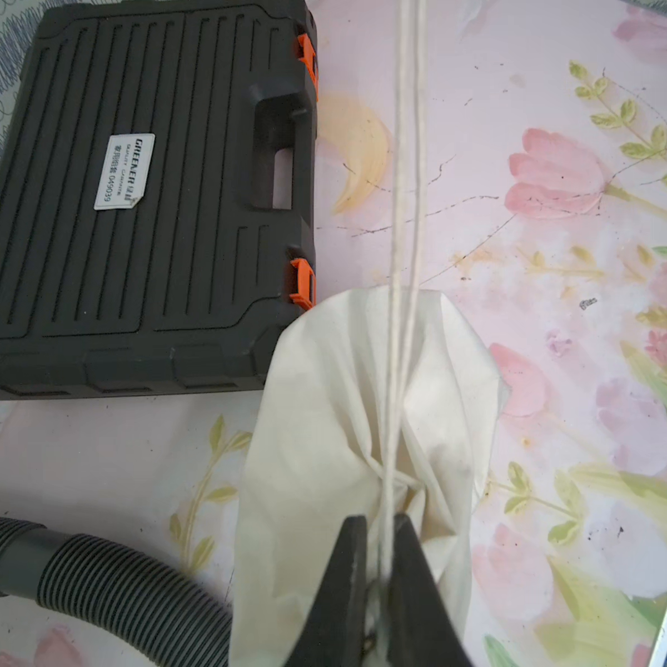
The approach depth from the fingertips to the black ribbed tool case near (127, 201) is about 26cm.
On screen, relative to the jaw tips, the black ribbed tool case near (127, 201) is higher.
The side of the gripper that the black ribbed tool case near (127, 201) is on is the left.
